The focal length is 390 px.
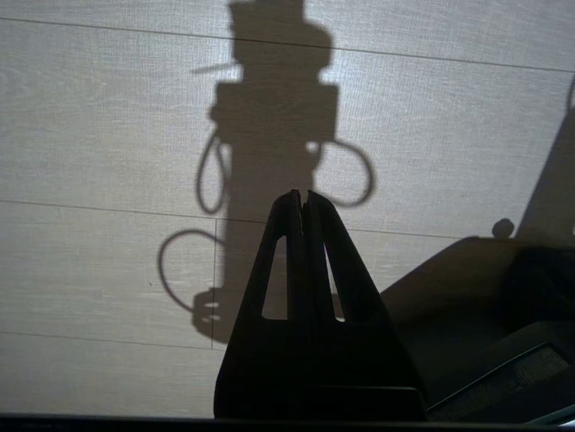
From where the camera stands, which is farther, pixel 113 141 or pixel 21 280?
pixel 21 280

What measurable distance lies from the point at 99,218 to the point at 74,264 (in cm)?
7.7

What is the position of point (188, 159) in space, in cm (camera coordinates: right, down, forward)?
(-11.1, -6.3, 43.3)

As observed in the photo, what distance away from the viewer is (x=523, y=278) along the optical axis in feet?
1.52

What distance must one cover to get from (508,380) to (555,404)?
1.43 inches

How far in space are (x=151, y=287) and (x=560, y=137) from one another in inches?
20.03

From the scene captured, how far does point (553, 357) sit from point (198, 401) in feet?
1.50

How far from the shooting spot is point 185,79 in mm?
403

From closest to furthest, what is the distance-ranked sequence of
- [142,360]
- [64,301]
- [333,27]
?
[333,27]
[64,301]
[142,360]

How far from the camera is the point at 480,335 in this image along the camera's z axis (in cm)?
46.4

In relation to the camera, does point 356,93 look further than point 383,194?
No

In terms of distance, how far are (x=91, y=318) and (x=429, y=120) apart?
1.604ft

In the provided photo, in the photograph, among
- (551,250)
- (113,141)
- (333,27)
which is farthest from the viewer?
(551,250)

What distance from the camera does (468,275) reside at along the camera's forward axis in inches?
19.72

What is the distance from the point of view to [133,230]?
46.1 cm

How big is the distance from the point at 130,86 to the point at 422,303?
43.6 centimetres

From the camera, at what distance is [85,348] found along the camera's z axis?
529 millimetres

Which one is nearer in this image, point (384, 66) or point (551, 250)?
point (384, 66)

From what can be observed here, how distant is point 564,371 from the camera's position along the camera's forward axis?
283 mm

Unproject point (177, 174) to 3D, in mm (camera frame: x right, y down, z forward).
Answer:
(-126, -47, 439)

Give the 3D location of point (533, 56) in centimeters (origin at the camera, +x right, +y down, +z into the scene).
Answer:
(25.0, -16.2, 40.9)

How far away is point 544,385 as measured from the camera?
283 millimetres

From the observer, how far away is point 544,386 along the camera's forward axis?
0.927 feet
